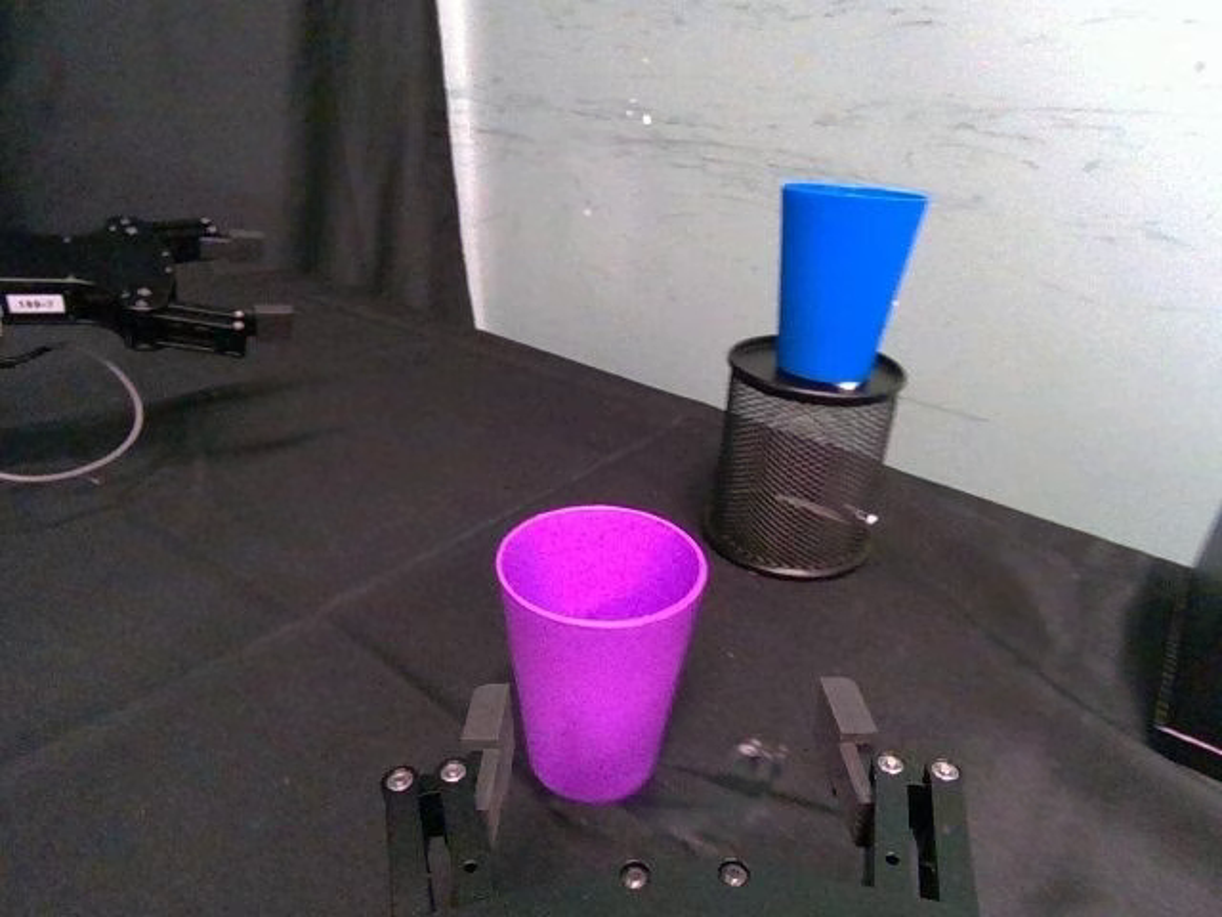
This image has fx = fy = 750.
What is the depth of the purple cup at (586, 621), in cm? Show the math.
True size: about 9.3 cm
Opposite edges: (543, 781), (618, 507)
Apparent size = sqrt((618 - 543)^2 + (781 - 507)^2) = 284 px
Depth = focal length * true size / apparent size = 750 * 9.3 / 284 = 24.6 cm
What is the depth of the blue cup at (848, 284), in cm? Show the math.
True size: about 4.9 cm
Opposite edges: (781, 282), (898, 287)
Apparent size = sqrt((898 - 781)^2 + (287 - 282)^2) = 117 px
Depth = focal length * true size / apparent size = 750 * 4.9 / 117 = 31.4 cm
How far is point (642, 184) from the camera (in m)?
0.871
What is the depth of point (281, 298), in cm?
76.5
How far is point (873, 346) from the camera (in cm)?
33.8
